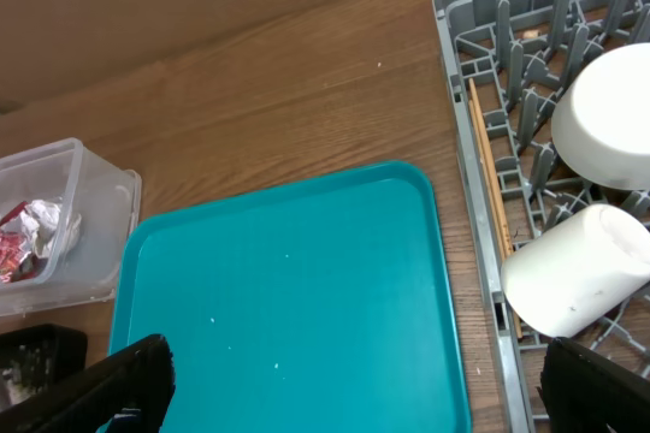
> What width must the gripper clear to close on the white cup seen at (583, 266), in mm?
63 millimetres
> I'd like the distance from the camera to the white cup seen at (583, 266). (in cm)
24.8 centimetres
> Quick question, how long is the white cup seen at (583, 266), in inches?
3.9 inches
